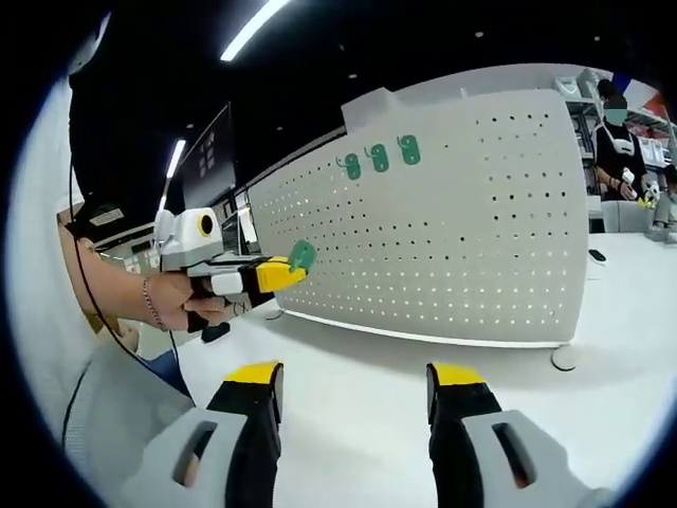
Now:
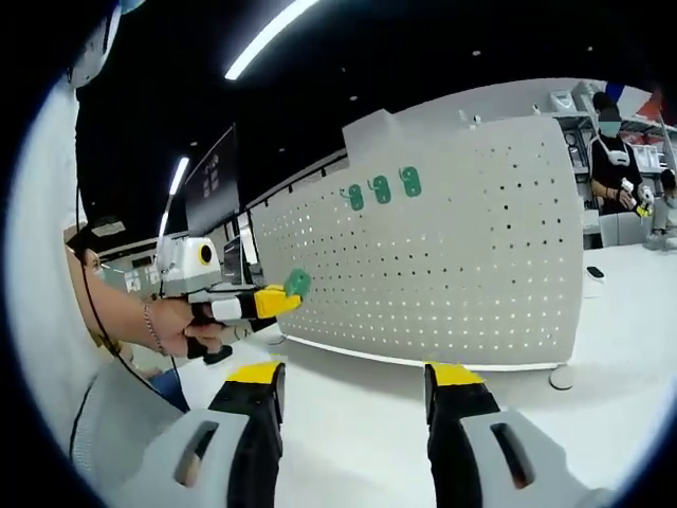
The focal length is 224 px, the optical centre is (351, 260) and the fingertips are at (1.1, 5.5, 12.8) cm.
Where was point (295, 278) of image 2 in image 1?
[299, 250]
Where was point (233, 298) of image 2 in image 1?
[234, 272]
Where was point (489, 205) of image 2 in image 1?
[490, 175]
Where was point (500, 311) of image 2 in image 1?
[502, 284]
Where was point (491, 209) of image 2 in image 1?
[492, 178]
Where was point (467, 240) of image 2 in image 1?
[467, 210]
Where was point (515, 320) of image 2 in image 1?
[517, 294]
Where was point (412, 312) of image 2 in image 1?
[410, 283]
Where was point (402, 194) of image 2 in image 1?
[400, 161]
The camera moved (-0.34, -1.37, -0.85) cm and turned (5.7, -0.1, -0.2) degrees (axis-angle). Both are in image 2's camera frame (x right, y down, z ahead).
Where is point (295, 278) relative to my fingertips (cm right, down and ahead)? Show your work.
Same point in image 1: (299, 250)
Lens distortion: small
With the camera's turn undone = (299, 250) rotated by (-5.7, 0.1, 0.2) degrees = (299, 272)
Shift in y = 272 - 278 = -6 px, too small to triangulate
Depth ~ 23.5 cm
Right of the camera ~ -6.0 cm
Down from the camera ~ 2.0 cm
Offset = (right, down, depth) - fingertips = (-6.0, 2.0, 23.5) - (1.1, 5.5, 12.8) = (-7.1, -3.5, 10.7) cm
Between the fingers? no
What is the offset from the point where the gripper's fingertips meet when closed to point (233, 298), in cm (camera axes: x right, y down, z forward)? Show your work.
Same point in image 1: (234, 272)
Lens distortion: too large to triangulate
Depth ~ 20.8 cm
Right of the camera ~ -12.3 cm
Down from the camera ~ 4.0 cm
Offset = (right, down, depth) - fingertips = (-12.3, 4.0, 20.8) - (1.1, 5.5, 12.8) = (-13.4, -1.5, 8.0) cm
Between the fingers? no
